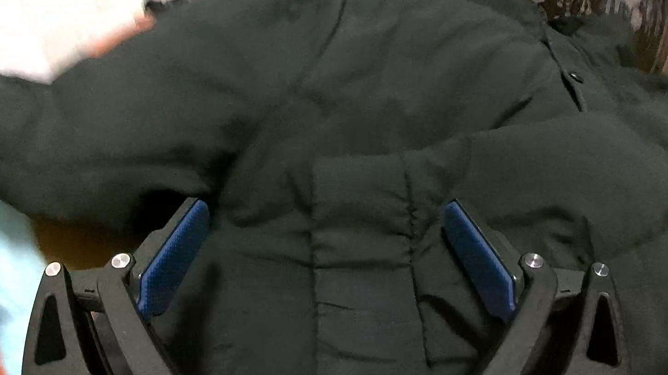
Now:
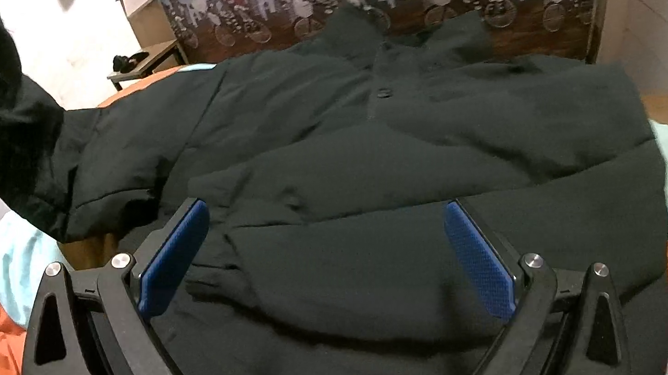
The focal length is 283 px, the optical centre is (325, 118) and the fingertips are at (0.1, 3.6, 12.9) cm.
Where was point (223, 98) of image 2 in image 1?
[359, 32]
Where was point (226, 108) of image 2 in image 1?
[367, 48]
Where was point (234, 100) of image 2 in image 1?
[381, 38]
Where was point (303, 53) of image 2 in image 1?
out of view
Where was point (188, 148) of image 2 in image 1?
[295, 101]
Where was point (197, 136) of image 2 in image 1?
[313, 84]
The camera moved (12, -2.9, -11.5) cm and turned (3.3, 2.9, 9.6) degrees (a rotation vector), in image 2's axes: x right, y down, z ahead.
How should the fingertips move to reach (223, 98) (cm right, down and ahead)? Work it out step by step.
Match in image 1: (359, 32)
Lens distortion: small
Without the rotation = (359, 32) rotated by (-3.3, -2.9, -9.6) degrees = (331, 47)
Shift in x = 331 - 223 = 108 px
Pixels from centre = 331 - 325 = 6 px
Depth = (focal length * move right - pixels from centre * move ahead) / shift = (283 * 12 - 6 * (-11.5)) / 108 = (3396 - (-69)) / 108 = 3465 / 108 = 32.1 cm
Right of the camera ≈ -12.1 cm
Down from the camera ≈ -2.4 cm
From the fingertips = (right, down, depth) - fingertips = (-12.1, -2.4, 32.1) - (0.1, 3.6, 12.9) = (-12.2, -6.0, 19.2) cm
Between the fingers? no
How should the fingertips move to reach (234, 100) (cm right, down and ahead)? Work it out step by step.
Match in image 1: (381, 38)
Lens distortion: small
Without the rotation = (381, 38) rotated by (-3.3, -2.9, -9.6) degrees = (353, 49)
Shift in x = 353 - 234 = 119 px
Pixels from centre = 353 - 325 = 28 px
Depth = (focal length * move right - pixels from centre * move ahead) / shift = (283 * 12 - 28 * (-11.5)) / 119 = (3396 - (-322)) / 119 = 3718 / 119 = 31.2 cm
Right of the camera ≈ -10.5 cm
Down from the camera ≈ -2.1 cm
From the fingertips = (right, down, depth) - fingertips = (-10.5, -2.1, 31.2) - (0.1, 3.6, 12.9) = (-10.6, -5.7, 18.3) cm
Between the fingers? no
